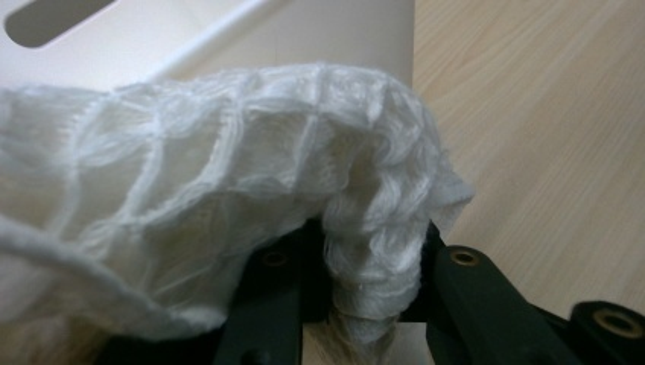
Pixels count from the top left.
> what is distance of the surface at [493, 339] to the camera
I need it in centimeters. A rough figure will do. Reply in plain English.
Close to 5cm.
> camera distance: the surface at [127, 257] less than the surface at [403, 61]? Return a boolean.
True
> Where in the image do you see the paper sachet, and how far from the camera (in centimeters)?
This photo doesn't show any paper sachet.
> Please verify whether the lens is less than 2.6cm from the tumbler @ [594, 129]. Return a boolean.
There isn't a tumbler in this view.
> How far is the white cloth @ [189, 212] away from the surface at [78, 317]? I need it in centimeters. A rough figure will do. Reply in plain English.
Looks like 3cm.
